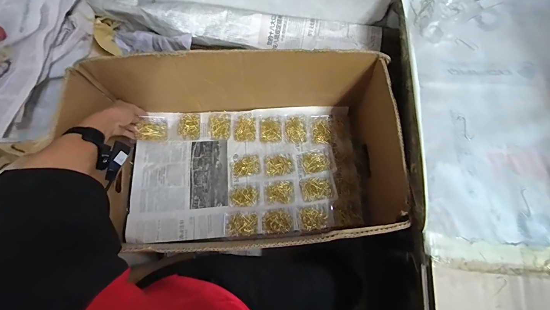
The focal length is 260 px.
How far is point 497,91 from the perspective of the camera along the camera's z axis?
1.426ft

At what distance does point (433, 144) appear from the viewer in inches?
16.38

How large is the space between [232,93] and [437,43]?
1.417 feet

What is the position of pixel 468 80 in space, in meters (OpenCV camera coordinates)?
(0.335, -0.129, 0.447)

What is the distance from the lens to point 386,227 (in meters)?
0.403

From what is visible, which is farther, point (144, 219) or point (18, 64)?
point (144, 219)

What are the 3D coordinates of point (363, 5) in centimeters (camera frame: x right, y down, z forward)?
(18.8, -31.9, 55.4)

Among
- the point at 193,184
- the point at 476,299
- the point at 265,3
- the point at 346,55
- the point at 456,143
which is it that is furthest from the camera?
the point at 193,184

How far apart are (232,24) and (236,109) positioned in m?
0.209

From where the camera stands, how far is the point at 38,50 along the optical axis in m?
0.419

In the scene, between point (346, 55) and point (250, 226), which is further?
point (250, 226)

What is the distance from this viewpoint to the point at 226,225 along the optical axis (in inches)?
23.98

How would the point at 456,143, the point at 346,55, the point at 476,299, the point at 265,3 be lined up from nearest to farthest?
the point at 476,299 → the point at 456,143 → the point at 346,55 → the point at 265,3

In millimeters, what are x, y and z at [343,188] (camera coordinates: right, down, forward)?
(168, 82, 633)

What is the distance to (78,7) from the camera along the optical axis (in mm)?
484

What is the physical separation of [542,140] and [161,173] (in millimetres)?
746

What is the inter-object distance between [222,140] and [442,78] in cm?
49.0

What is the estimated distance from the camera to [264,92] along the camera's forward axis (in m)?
0.634

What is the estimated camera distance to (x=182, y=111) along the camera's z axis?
2.212 ft

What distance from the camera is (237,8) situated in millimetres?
582

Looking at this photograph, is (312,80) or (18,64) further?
(312,80)

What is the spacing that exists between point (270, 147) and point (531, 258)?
1.694ft

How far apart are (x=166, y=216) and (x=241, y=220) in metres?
0.172
